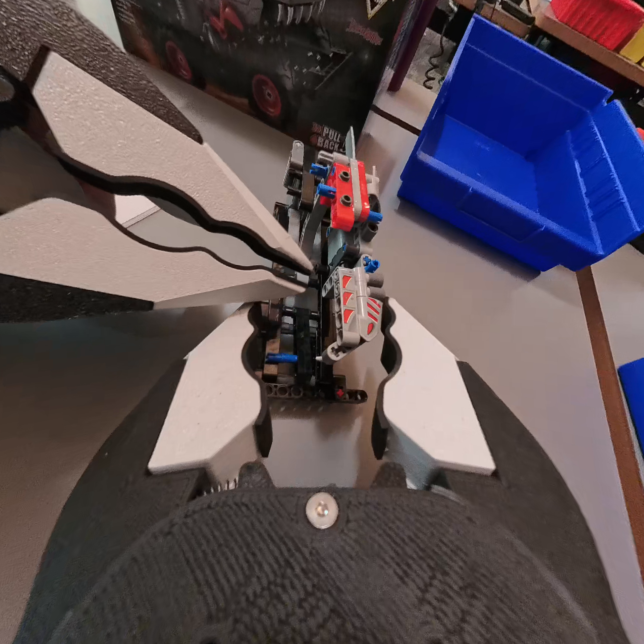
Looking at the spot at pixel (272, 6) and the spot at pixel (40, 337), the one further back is the spot at pixel (272, 6).
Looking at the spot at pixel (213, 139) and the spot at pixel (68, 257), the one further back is the spot at pixel (213, 139).
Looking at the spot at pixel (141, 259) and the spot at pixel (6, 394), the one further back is the spot at pixel (6, 394).
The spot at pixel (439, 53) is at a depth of 1380 mm.
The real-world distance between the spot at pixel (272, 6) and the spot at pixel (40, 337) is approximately 293 mm.
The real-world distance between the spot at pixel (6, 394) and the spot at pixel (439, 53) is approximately 2027 mm.
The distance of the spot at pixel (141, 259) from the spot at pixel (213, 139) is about 232 mm.
